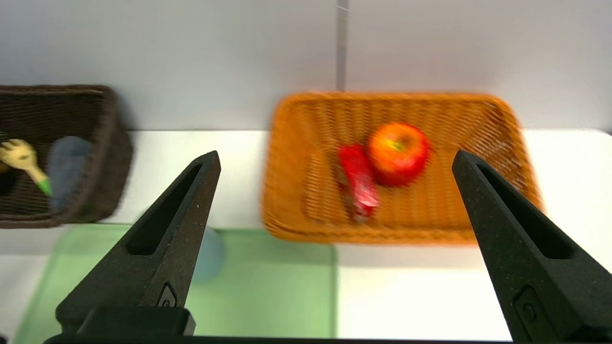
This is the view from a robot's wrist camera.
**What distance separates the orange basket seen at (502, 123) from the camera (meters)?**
The orange basket seen at (502, 123) sits about 0.375 m away.

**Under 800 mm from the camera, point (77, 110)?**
Yes.

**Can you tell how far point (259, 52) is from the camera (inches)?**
I'd estimate 14.3 in.

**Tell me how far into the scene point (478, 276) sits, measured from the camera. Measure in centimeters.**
About 38.1 cm.

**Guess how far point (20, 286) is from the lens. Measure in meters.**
Its depth is about 0.409 m.

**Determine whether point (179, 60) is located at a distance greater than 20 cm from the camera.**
Yes.

